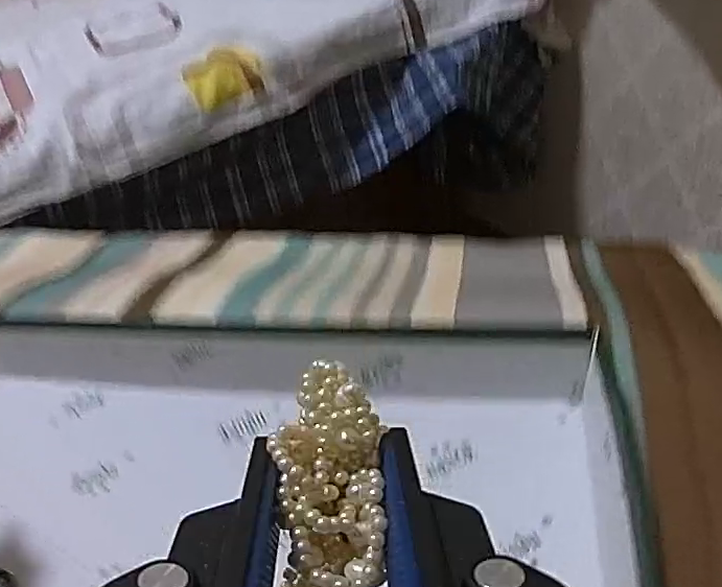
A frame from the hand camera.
Can you tell me which is farther away, point (77, 103) or point (368, 338)? point (77, 103)
Answer this for the image: point (516, 475) closer to the camera than point (707, 85)? yes
Depth ordering question: point (625, 43) in front of point (509, 341) relative to the camera? no
How far from the camera would you say point (80, 101) is? Use centimetres. 58.9
I'd like to know the distance between point (516, 475) and point (368, 338). Use centimetres. 7.1
Let me check the distance from point (77, 103) to point (509, 341). Use centimetres. 54.1
